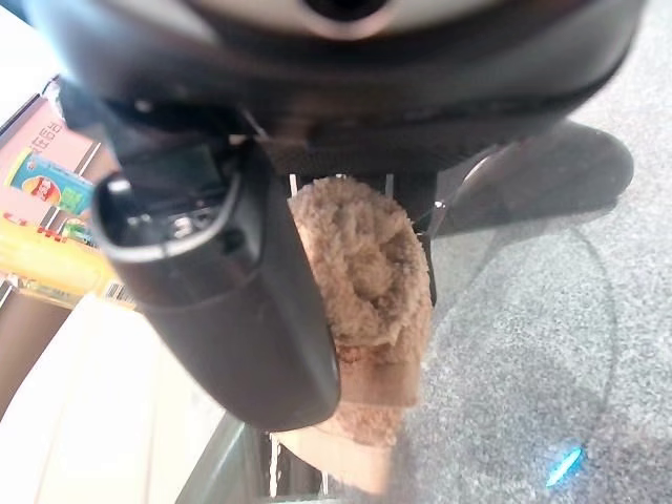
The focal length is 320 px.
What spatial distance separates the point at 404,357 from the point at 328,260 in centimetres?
4.6

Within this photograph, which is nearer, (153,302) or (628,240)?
(153,302)

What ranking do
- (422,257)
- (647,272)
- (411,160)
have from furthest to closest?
(647,272)
(422,257)
(411,160)

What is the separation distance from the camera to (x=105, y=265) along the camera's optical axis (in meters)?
0.429

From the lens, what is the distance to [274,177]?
64 mm

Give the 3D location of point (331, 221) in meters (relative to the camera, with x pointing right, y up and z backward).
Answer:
(-0.001, 0.012, -0.091)

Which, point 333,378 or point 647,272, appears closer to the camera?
point 333,378

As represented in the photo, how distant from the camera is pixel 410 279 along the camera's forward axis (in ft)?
0.333

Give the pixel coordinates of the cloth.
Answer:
(362, 316)

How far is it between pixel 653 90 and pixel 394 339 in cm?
59.9

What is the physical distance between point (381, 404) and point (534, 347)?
39.2 centimetres

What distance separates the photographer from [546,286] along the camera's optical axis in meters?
0.429

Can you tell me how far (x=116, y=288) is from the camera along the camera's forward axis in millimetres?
429

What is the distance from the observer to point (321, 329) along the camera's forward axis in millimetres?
83

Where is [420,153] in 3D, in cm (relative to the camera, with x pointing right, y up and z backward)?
(1.9, 2.3, -6.9)

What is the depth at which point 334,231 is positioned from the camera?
0.301 feet

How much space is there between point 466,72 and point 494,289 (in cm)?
48.0

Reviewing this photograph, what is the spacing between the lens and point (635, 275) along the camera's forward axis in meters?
0.367
